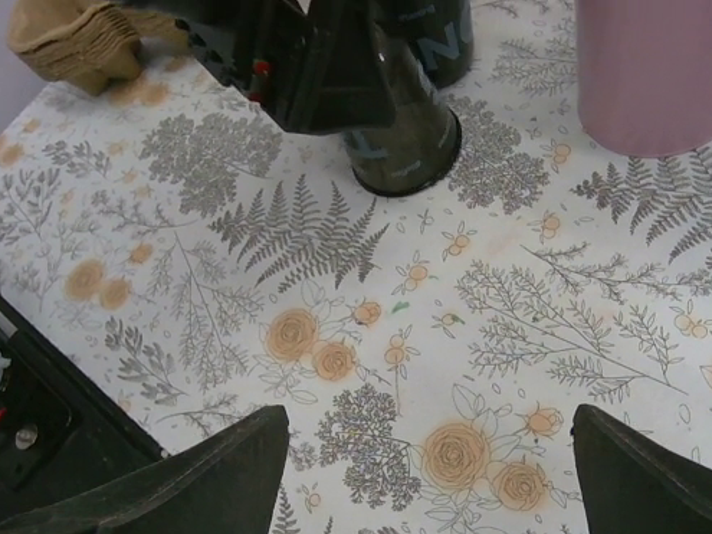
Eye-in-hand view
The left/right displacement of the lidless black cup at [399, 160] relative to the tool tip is 2.3cm left.
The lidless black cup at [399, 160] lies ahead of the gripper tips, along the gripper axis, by 26.6cm.
